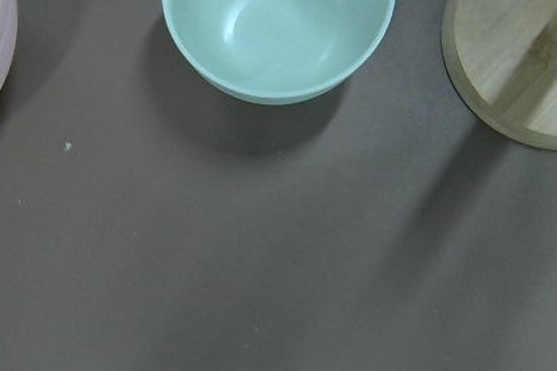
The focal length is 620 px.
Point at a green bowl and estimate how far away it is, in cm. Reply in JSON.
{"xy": [277, 22], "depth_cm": 40.1}
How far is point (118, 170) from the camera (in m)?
0.405
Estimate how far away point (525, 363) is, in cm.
37.4
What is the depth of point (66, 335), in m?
0.394
